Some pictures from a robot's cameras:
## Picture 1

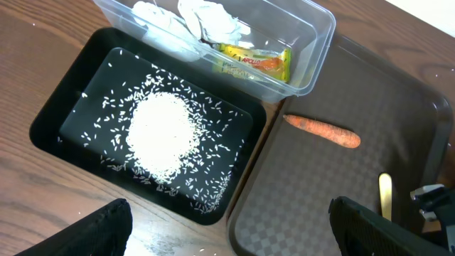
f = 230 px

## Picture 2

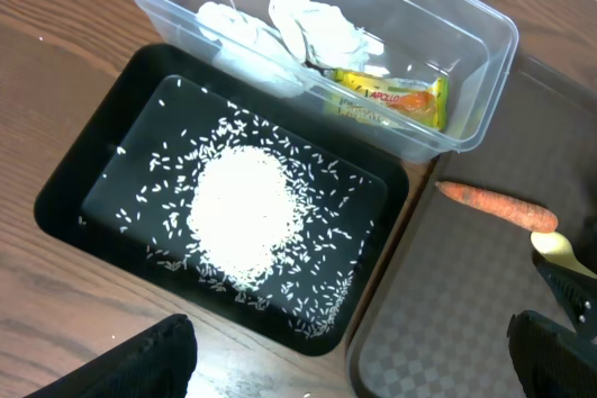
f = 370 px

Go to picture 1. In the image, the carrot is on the right.
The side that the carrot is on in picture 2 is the right.
